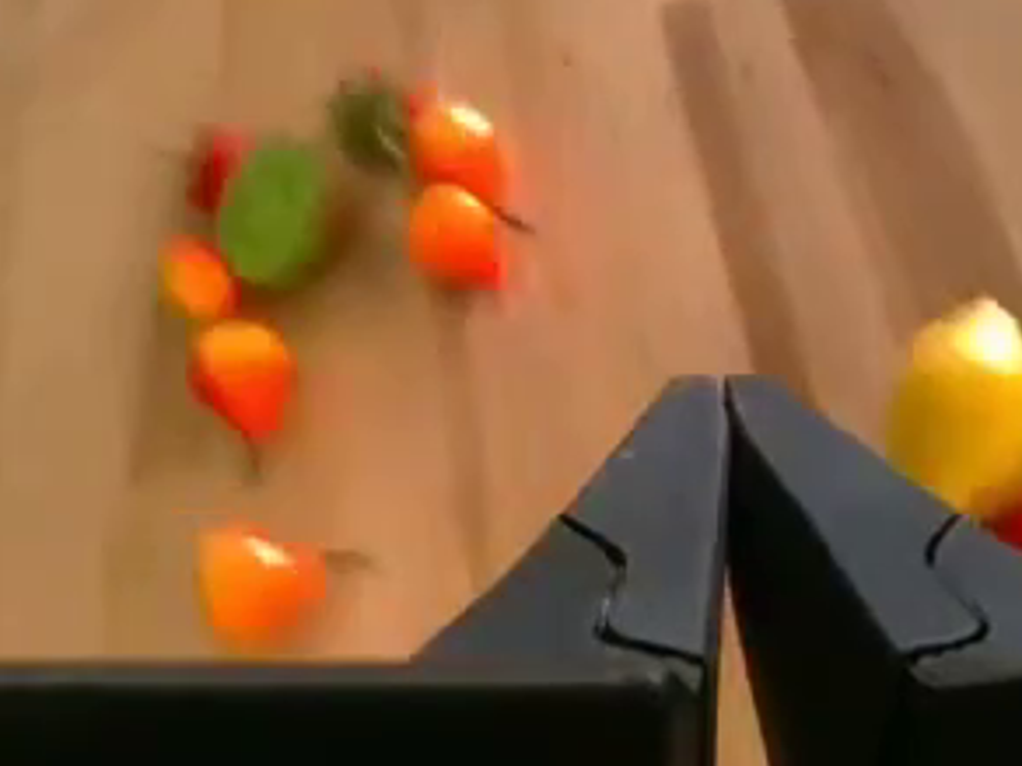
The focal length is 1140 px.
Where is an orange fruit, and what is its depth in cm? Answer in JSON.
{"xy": [453, 222], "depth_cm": 36.8}
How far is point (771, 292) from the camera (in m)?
0.360
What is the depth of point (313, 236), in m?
0.373
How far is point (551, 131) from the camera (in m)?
0.408
